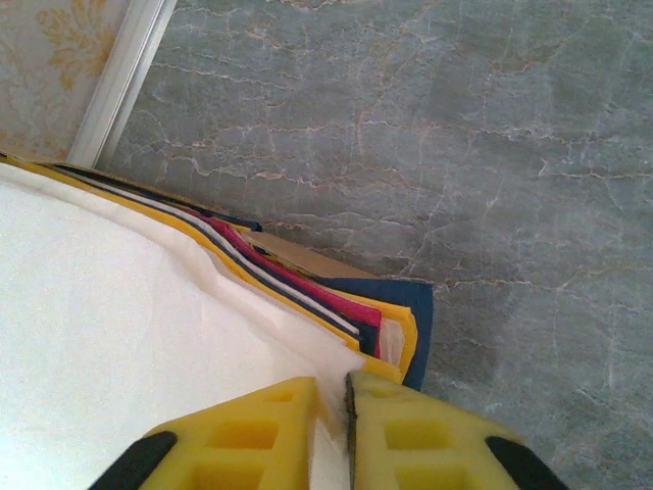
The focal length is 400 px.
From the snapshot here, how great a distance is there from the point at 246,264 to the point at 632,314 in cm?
13.8

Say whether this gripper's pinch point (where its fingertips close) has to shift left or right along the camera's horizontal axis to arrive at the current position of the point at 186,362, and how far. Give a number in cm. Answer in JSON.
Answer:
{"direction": "left", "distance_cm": 4.5}

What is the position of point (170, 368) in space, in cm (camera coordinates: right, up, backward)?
(-5.1, -4.1, -13.5)

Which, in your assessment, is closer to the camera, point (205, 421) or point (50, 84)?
point (205, 421)

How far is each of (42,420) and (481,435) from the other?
17.4cm

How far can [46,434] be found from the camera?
16.0 centimetres

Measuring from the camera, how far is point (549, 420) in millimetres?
151

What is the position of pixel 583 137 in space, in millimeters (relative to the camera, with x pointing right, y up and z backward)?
(96, 40, -147)

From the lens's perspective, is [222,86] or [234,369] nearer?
[234,369]

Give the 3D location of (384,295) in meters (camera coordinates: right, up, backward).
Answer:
(0.016, -0.013, -0.104)

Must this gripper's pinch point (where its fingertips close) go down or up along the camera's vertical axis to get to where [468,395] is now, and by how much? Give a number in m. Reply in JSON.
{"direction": "down", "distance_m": 0.025}

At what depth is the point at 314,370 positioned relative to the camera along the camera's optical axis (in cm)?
9.5

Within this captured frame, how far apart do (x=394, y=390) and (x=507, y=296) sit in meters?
0.094

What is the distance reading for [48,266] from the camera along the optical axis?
158 mm

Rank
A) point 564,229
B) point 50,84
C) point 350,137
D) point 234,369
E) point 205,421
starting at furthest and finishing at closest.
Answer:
point 50,84 > point 350,137 > point 564,229 > point 234,369 > point 205,421

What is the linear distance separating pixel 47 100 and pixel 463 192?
0.808 ft

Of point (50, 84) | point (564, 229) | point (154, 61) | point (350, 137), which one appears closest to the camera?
point (564, 229)

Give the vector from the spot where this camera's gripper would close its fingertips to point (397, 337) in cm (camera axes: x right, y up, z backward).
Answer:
(1.8, 1.2, -0.6)

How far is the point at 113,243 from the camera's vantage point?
0.149m

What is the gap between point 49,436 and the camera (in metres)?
0.159

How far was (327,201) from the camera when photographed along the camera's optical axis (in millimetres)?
173

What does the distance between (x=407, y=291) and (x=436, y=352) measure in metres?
0.070

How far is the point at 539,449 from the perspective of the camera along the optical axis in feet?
0.500

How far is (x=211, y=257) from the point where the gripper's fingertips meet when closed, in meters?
0.058

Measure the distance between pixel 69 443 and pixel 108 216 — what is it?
90 millimetres

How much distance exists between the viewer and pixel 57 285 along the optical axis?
6.19 inches

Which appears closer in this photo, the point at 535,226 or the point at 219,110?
the point at 535,226
